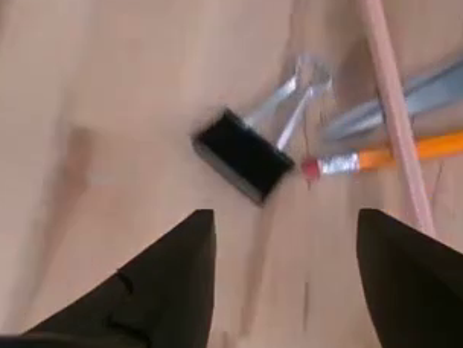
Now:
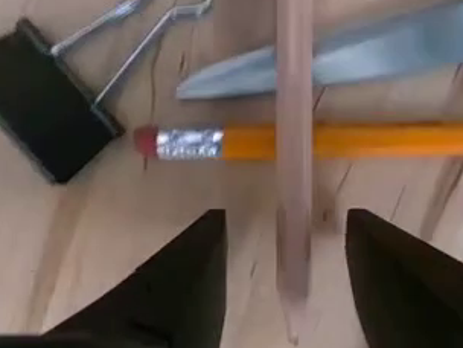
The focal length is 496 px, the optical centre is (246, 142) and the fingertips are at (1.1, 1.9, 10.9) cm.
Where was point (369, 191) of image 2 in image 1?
[459, 176]
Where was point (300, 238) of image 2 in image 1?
[424, 213]
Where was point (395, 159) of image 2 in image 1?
out of view
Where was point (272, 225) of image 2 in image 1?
[400, 209]
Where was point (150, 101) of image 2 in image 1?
[305, 145]
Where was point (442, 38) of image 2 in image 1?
out of view
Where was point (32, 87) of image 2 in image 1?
[239, 144]
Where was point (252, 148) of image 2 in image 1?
[376, 161]
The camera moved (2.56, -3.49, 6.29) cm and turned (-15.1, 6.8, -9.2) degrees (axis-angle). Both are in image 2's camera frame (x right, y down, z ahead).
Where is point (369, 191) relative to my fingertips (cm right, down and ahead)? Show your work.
Match in image 1: (459, 176)
Lens distortion: small
Corrected for the turn = (459, 176) rotated by (15.1, -6.8, 9.2) degrees = (396, 74)
Disparity in y = 74 − 191 = -117 px
Pixels from centre = 74 − 142 = -68 px
Depth = (focal length × move down − pixels from centre × move ahead) / disparity = (496 × (-3.49) − (-68) × 6.29) / (-117) = (-1731.04 − (-427.72)) / (-117) = -1303.32 / (-117) = 11.1 cm
Right of the camera = (x − centre x) × depth / focal length = (369 − 246) × 11.1 / 496 = 2.8 cm
Down from the camera = (y − centre y) × depth / focal length = (191 − 142) × 11.1 / 496 = 1.1 cm
Offset = (right, down, depth) − fingertips = (2.8, 1.1, 11.1) − (1.1, 1.9, 10.9) = (1.7, -0.8, 0.2) cm
Between the fingers? yes
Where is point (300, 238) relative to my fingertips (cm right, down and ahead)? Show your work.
Match in image 1: (424, 213)
Lens distortion: small
Corrected for the turn = (424, 213) rotated by (15.1, -6.8, 9.2) degrees = (356, 104)
Disparity in y = 104 − 238 = -134 px
Pixels from centre = 104 − 142 = -38 px
Depth = (focal length × move down − pixels from centre × move ahead) / disparity = (496 × (-3.49) − (-38) × 6.29) / (-134) = (-1731.04 − (-239.02)) / (-134) = -1492.02 / (-134) = 11.1 cm
Right of the camera = (x − centre x) × depth / focal length = (300 − 246) × 11.1 / 496 = 1.2 cm
Down from the camera = (y − centre y) × depth / focal length = (238 − 142) × 11.1 / 496 = 2.1 cm
Offset = (right, down, depth) − fingertips = (1.2, 2.1, 11.1) − (1.1, 1.9, 10.9) = (0.1, 0.2, 0.2) cm
Between the fingers? yes
